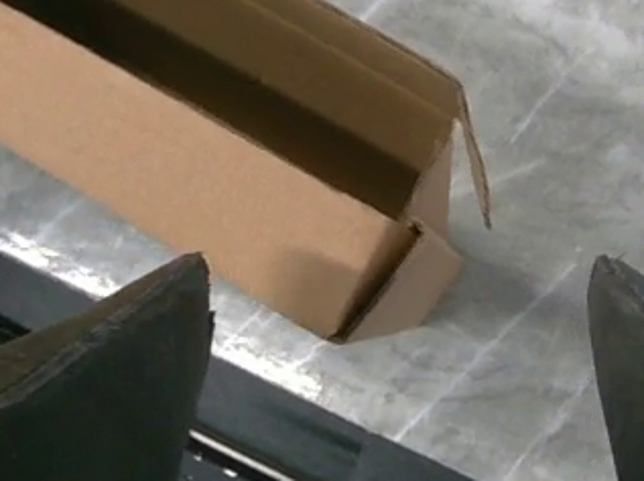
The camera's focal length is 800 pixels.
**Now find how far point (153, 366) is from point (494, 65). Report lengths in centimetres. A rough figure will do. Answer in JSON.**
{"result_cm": 22}

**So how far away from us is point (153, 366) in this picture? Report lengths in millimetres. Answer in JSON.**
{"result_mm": 121}

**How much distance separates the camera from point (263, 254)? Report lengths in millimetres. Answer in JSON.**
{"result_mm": 176}

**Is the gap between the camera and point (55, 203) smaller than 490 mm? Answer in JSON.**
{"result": true}

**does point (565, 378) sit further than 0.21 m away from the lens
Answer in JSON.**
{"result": true}

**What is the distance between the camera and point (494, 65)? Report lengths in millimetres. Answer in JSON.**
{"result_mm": 299}

